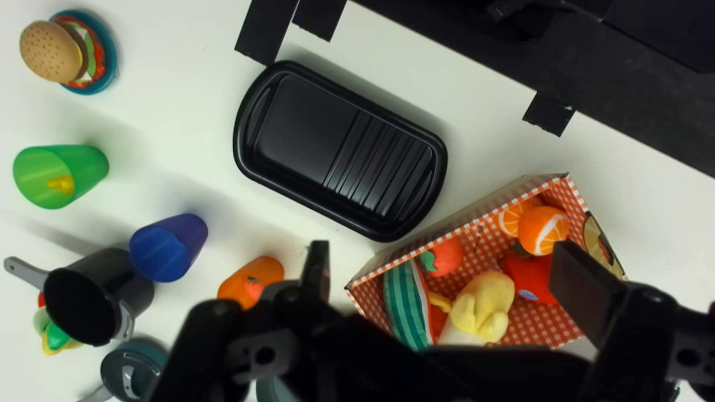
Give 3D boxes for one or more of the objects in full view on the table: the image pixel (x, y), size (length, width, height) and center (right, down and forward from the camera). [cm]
- blue plastic cup: [163, 250]; [8.0, 7.5, 7.9]; [-24.2, 5.4, 54.8] cm
- black plastic tray: [300, 134]; [25.4, 15.3, 3.1]; [-2.4, -5.7, 50.7] cm
- green plastic cup: [49, 177]; [8.1, 7.6, 7.6]; [-37.8, -3.8, 53.6] cm

